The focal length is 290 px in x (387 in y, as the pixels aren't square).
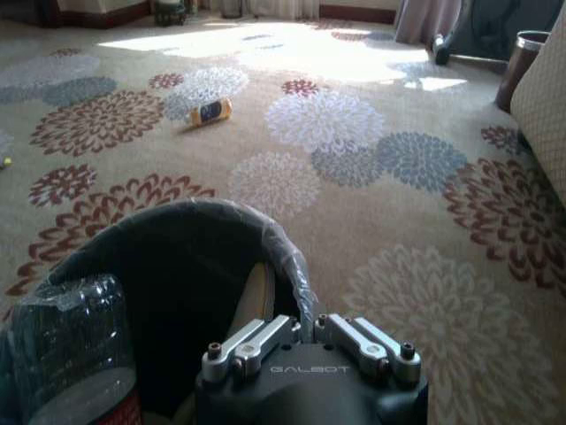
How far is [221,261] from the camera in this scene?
0.768ft

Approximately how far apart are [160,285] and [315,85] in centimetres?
159.4

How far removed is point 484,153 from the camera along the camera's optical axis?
1.193 metres

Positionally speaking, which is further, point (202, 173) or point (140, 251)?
point (202, 173)

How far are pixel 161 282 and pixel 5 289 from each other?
0.789 metres

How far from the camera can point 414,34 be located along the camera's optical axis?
2.291m

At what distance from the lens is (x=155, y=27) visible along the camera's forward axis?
2630 millimetres

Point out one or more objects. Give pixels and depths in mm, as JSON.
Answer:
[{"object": "bottle", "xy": [75, 354], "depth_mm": 187}]

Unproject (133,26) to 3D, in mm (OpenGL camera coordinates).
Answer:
(-1422, 1332, -2660)

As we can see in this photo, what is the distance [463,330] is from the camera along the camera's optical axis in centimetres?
67.3

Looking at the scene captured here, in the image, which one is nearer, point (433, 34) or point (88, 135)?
point (88, 135)

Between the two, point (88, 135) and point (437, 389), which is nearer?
point (437, 389)

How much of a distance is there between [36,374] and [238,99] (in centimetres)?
148.1

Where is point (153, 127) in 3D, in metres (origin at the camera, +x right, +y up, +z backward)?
(-0.619, 0.315, -1.330)

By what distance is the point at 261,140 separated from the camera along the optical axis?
1.254m

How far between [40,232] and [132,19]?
2.595 metres

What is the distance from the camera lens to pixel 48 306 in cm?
18.2

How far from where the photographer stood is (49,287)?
19.9 centimetres
